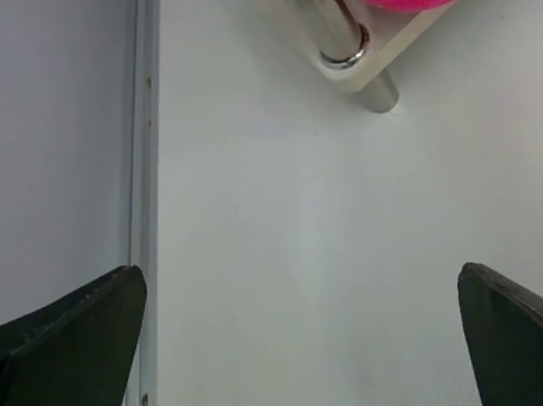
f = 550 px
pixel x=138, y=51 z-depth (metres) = 0.524
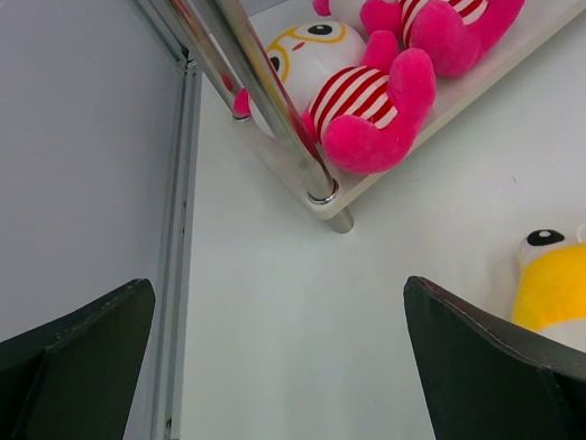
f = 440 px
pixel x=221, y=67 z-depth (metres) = 0.439
